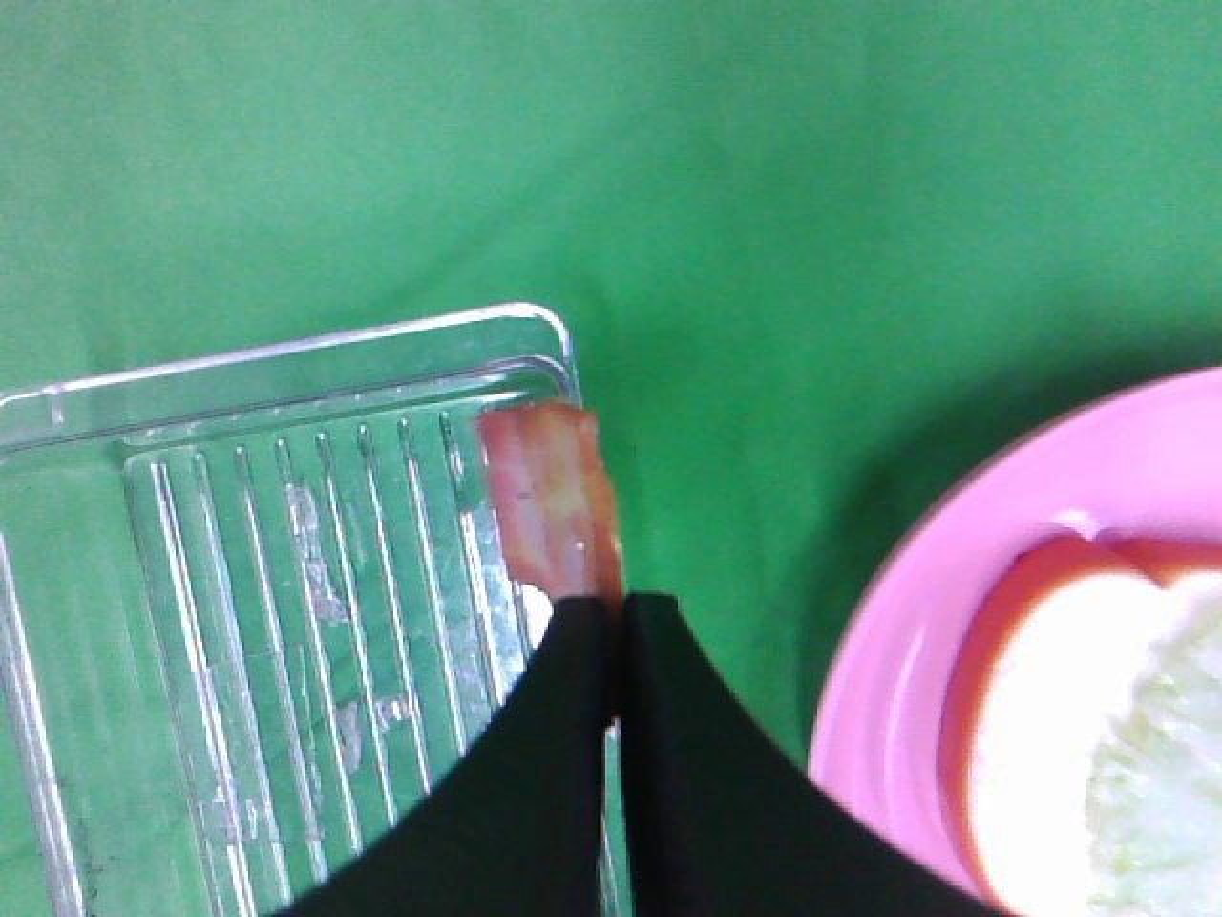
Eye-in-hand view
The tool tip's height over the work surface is 12.3 centimeters.
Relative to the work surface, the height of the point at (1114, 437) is 2.1 centimeters.
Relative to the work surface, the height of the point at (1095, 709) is 2.2 centimeters.
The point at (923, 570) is 1.9 centimeters above the work surface.
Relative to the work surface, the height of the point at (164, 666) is 0.0 centimeters.
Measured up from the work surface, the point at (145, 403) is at 0.0 centimeters.
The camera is 23.9 centimeters above the work surface.
